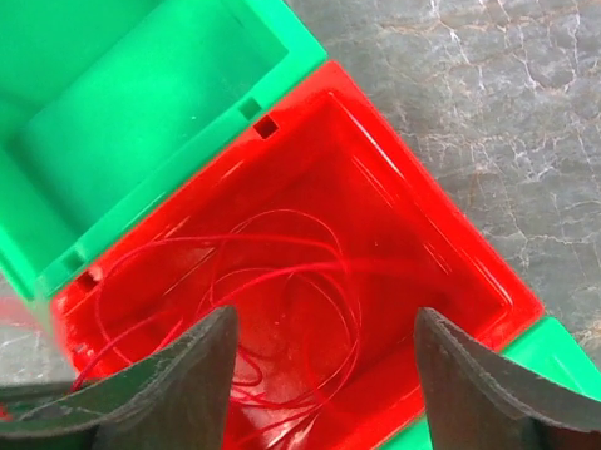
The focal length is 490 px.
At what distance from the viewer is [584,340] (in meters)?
0.235

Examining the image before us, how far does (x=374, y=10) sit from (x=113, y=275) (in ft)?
0.608

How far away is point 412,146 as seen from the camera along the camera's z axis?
0.253 m

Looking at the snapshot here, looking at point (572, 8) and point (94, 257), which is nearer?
point (94, 257)

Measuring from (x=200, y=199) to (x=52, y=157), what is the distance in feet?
0.452

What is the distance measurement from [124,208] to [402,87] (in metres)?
0.151

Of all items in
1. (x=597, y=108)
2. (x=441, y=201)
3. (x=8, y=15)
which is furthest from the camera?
(x=597, y=108)

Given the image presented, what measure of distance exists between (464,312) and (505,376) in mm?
119

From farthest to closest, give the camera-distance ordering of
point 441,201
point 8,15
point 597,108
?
point 597,108 → point 8,15 → point 441,201

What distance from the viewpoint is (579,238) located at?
0.239 meters

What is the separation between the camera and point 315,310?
25.1 centimetres

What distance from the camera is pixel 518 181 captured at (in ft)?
0.802

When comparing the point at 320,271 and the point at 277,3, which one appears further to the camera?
the point at 320,271

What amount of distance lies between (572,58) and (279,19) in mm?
159

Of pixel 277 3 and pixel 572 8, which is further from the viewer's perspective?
pixel 572 8

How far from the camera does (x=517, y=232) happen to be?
0.797 ft

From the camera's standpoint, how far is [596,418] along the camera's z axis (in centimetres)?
6.4

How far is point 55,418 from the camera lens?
71 mm

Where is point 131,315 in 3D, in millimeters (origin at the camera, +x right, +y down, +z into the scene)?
(-83, 45, 245)

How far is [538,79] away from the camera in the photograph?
24.6 centimetres

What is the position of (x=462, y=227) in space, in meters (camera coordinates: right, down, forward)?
(0.057, 0.001, 0.169)

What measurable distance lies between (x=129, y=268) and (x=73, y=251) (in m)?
0.022

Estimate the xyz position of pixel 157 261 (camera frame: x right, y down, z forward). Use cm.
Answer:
(-5.9, 1.5, 20.7)
